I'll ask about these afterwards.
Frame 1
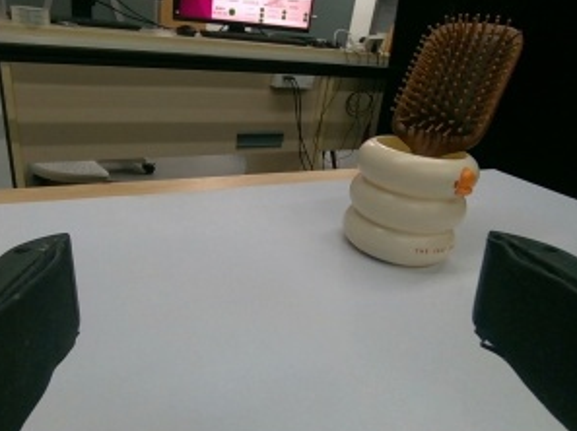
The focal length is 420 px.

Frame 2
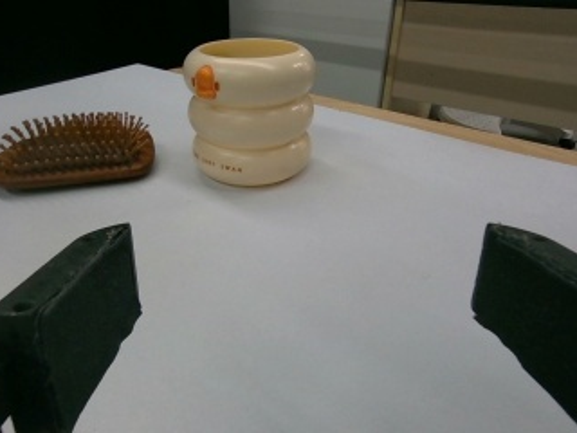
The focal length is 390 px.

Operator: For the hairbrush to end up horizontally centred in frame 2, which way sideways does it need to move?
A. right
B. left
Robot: A.
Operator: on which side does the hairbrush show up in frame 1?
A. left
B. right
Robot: B.
